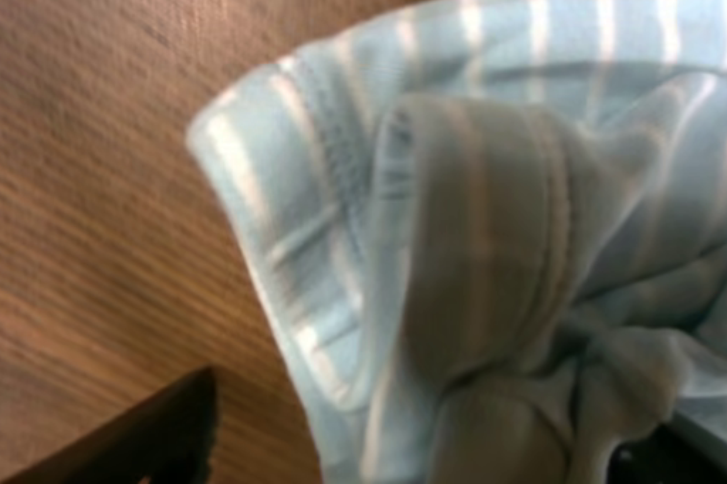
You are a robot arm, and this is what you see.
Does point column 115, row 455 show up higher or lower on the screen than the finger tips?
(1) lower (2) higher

(1) lower

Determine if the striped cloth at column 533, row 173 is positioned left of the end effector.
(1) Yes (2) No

(2) No

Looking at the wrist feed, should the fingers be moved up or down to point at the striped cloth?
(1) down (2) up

(2) up

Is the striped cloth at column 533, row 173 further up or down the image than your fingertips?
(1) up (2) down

(1) up

